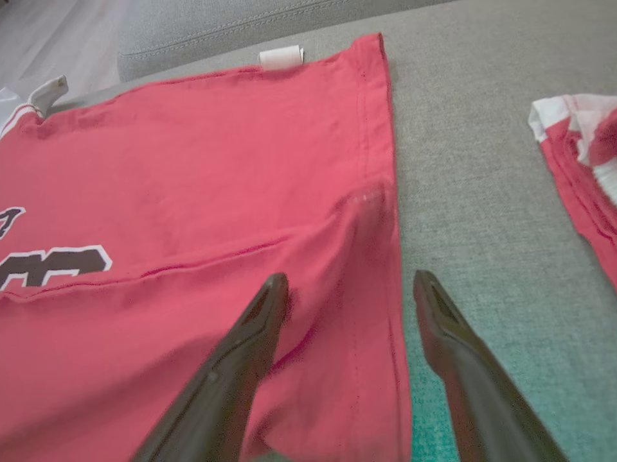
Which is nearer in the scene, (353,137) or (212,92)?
(353,137)

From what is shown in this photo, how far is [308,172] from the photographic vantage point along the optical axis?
6.31 inches

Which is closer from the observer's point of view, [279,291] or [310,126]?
[279,291]

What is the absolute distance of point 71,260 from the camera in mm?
168

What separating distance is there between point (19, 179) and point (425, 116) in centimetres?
26.1

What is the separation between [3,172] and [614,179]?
0.351 m

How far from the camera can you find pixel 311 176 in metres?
0.158

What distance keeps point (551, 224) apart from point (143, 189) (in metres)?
0.200

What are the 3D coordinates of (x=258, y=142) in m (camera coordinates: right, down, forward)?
(-0.027, -0.049, 0.184)

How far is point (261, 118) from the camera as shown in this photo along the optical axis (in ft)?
0.638

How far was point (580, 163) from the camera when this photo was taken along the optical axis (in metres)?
0.122

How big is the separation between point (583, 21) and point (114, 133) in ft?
1.044

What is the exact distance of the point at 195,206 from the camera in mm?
167

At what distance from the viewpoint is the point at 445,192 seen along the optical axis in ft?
0.450

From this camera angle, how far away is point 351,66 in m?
0.198

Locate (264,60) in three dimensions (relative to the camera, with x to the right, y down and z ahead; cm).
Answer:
(-2.7, -10.6, 20.9)

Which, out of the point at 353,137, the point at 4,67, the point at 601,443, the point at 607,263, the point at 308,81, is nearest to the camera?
the point at 601,443

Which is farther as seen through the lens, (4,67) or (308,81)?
(4,67)

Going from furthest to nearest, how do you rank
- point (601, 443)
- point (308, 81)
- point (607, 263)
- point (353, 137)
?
point (308, 81) → point (353, 137) → point (607, 263) → point (601, 443)

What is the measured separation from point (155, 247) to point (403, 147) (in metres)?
0.129

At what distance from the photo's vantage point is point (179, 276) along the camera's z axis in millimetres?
140

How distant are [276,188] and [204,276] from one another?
5.4cm

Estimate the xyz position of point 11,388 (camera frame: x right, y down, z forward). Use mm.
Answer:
(-121, 64, 132)
